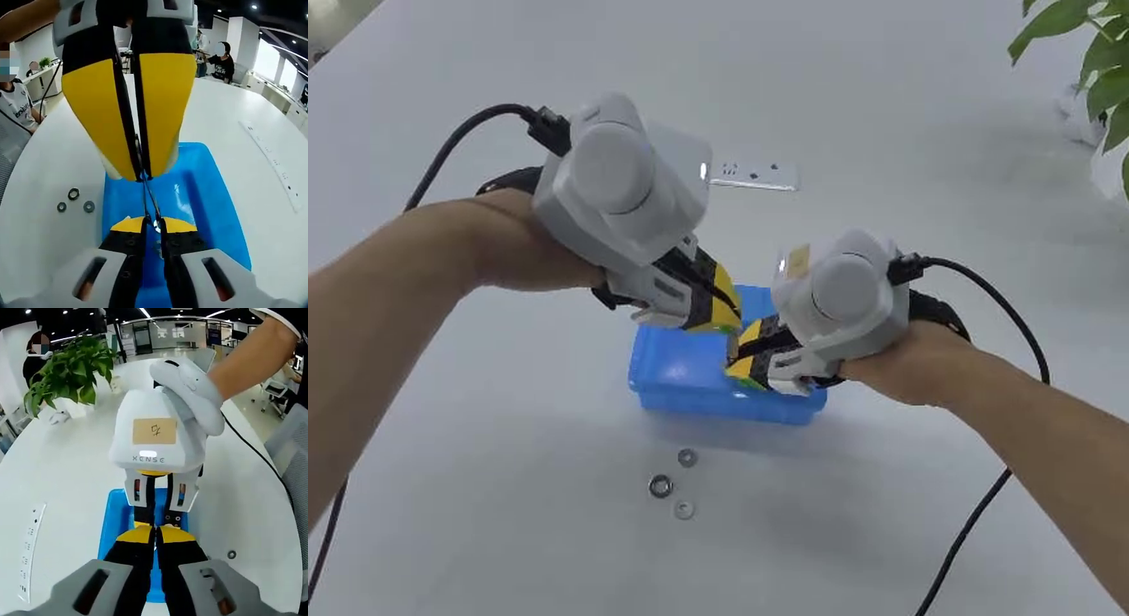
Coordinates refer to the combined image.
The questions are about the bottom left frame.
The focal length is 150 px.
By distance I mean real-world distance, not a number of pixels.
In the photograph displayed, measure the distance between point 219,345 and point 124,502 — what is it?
5492 millimetres

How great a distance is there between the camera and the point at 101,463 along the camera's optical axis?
0.345 m

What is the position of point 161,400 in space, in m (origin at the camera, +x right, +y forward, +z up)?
(0.004, 0.083, 0.038)

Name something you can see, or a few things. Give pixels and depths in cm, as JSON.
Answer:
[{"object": "tan square sticker", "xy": [153, 430], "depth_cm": 8.2}]

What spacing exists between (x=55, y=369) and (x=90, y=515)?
0.471 meters

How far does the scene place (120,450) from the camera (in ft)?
0.287

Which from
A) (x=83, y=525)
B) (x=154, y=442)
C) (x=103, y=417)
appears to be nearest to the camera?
(x=154, y=442)

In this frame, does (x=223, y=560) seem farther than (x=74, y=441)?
No

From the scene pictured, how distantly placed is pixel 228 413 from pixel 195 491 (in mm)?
395

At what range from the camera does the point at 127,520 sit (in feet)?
0.786

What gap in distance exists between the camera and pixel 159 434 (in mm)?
81

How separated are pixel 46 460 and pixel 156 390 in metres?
0.468

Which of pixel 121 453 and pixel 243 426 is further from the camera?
pixel 243 426

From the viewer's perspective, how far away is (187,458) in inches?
3.27

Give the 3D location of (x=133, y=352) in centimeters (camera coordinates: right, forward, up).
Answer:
(-87.0, 466.8, 453.1)

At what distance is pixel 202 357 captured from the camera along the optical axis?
0.877 metres

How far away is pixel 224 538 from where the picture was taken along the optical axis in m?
0.196

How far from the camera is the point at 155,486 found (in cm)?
28.4
